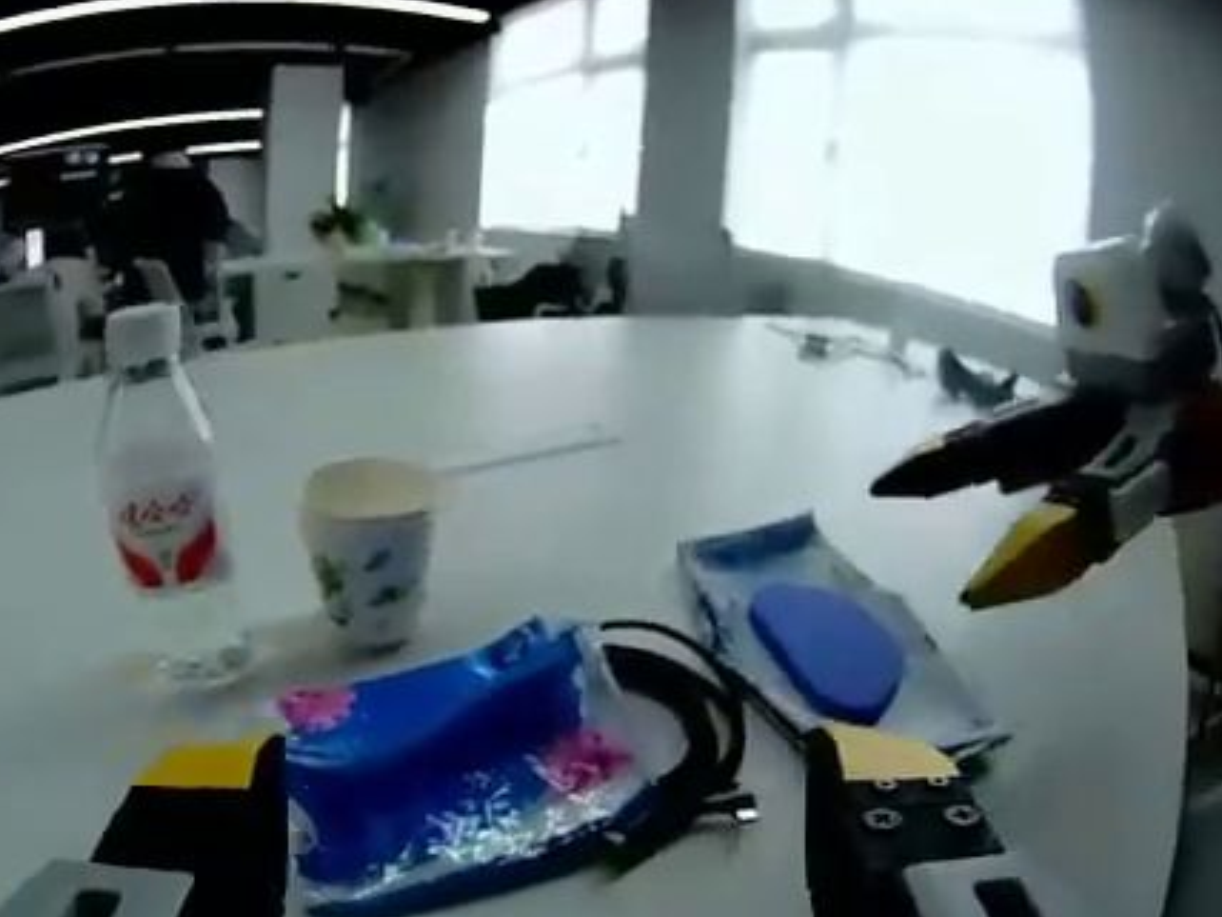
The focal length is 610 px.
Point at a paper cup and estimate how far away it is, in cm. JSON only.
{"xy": [344, 535], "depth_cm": 25.8}
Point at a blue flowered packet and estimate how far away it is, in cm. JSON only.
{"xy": [446, 781], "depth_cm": 19.9}
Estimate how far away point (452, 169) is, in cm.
456.5
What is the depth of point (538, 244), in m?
3.73
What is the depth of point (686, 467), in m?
0.53
